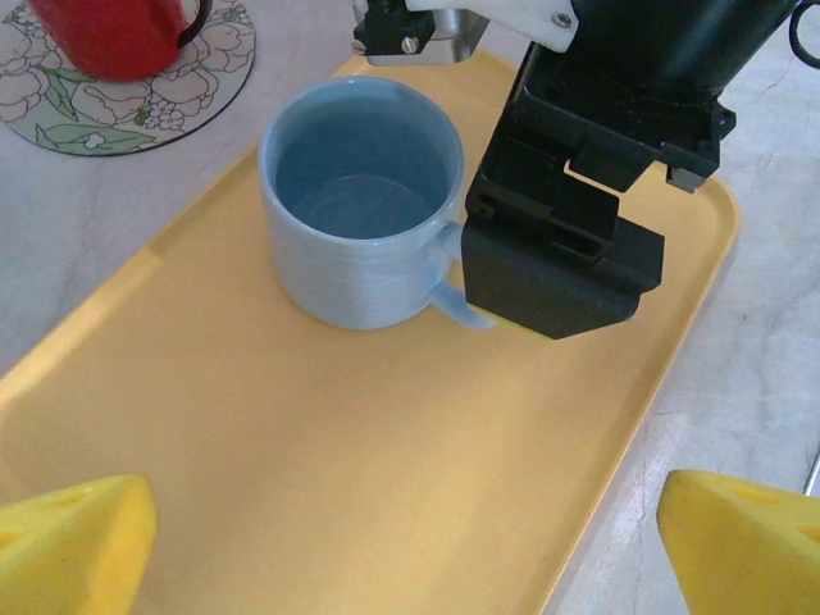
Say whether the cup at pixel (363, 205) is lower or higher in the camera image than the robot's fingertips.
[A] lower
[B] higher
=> [B] higher
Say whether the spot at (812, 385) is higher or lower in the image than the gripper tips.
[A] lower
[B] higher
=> [B] higher
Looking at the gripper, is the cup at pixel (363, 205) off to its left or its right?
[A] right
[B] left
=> [B] left
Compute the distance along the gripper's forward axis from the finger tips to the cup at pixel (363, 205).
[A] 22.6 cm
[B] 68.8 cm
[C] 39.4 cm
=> [A] 22.6 cm
